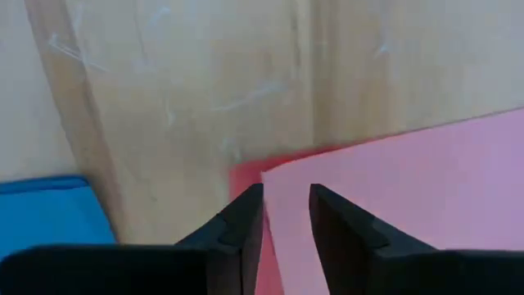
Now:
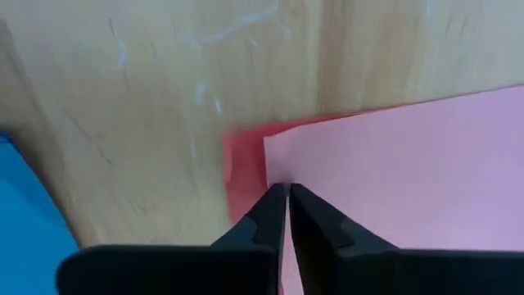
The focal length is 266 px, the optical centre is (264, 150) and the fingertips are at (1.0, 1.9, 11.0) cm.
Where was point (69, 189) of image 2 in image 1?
[124, 222]
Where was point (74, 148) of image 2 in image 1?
[130, 189]
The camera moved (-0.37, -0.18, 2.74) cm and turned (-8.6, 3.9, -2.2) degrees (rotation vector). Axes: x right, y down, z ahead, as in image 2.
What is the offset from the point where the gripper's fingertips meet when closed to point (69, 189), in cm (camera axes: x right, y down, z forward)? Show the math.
Same point in image 1: (124, 222)
Lens distortion: small
Corrected for the turn = (124, 222) rotated by (8.6, -3.9, 2.2) degrees = (102, 177)
Disparity in x = 102 - 69 = 33 px
Pixels from centre = 102 - 264 = -162 px
Depth = (focal length * move right - pixels from centre * move ahead) / disparity = (266 * (-0.37) - (-162) * 2.74) / 33 = (-98.42 - (-443.88)) / 33 = 345.46 / 33 = 10.5 cm
Right of the camera = (x - centre x) * depth / focal length = (69 - 264) * 10.5 / 266 = -7.7 cm
Down from the camera = (y - centre y) * depth / focal length = (189 - 150) * 10.5 / 266 = 1.5 cm
From the fingertips = (right, down, depth) - fingertips = (-7.7, 1.5, 10.5) - (1.0, 1.9, 11.0) = (-8.7, -0.4, -0.5) cm
Is that point where the fingertips would close? no
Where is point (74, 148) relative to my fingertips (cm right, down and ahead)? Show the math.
Same point in image 1: (130, 189)
Lens distortion: small
Corrected for the turn = (130, 189) rotated by (8.6, -3.9, 2.2) degrees = (107, 144)
Disparity in x = 107 - 74 = 33 px
Pixels from centre = 107 - 264 = -157 px
Depth = (focal length * move right - pixels from centre * move ahead) / disparity = (266 * (-0.37) - (-157) * 2.74) / 33 = (-98.42 - (-430.18)) / 33 = 331.76 / 33 = 10.1 cm
Right of the camera = (x - centre x) * depth / focal length = (74 - 264) * 10.1 / 266 = -7.2 cm
Down from the camera = (y - centre y) * depth / focal length = (148 - 150) * 10.1 / 266 = -0.1 cm
From the fingertips = (right, down, depth) - fingertips = (-7.2, -0.1, 10.1) - (1.0, 1.9, 11.0) = (-8.2, -2.0, -0.9) cm
Is that point where the fingertips would close? no
